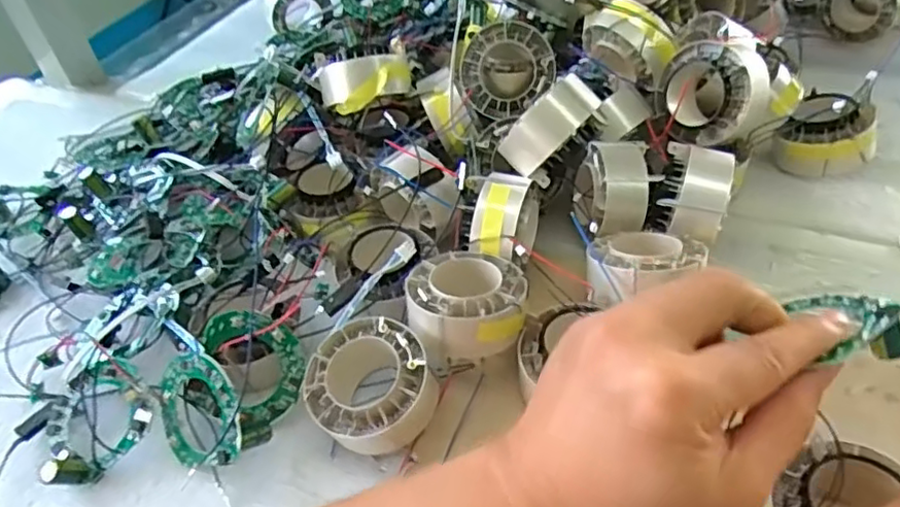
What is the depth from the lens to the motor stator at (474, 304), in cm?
37.0
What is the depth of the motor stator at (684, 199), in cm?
41.2
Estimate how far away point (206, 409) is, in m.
0.341
